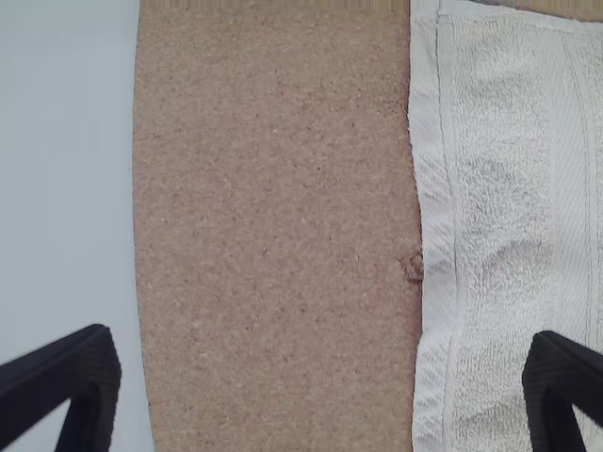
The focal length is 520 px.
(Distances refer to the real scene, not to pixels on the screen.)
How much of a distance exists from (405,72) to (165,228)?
12.5 centimetres

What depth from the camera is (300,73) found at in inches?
8.58

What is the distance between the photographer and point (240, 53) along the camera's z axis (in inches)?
8.62

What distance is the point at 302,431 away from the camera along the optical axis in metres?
0.21

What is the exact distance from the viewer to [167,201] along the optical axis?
0.22 metres

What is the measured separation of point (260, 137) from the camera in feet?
0.71

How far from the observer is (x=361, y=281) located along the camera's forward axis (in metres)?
0.21

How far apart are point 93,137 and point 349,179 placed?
0.12 meters

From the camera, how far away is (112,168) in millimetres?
217

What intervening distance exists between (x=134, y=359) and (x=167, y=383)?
1.9cm

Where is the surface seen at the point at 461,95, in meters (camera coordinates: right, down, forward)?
(0.060, -0.062, 0.216)

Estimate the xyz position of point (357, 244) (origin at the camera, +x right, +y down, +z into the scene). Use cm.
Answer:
(1.3, 0.4, 21.3)

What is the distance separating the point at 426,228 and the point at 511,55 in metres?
0.09

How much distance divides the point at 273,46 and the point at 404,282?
0.12 m

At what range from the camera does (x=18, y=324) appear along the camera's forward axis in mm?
214

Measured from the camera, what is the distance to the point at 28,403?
0.06 m

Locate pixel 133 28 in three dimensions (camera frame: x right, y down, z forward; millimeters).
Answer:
(-94, -102, 221)

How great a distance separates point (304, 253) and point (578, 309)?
0.13 m
